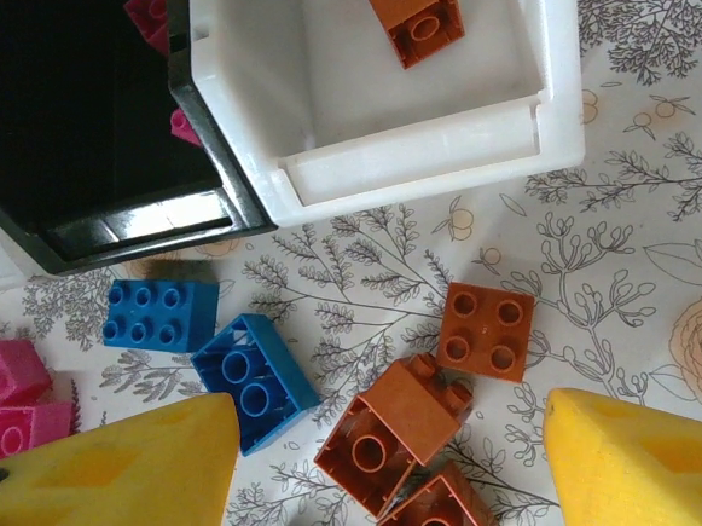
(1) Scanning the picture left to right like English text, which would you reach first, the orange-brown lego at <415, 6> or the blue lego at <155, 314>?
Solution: the blue lego
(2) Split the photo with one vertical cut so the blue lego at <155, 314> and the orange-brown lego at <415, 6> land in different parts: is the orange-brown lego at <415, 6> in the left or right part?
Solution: right
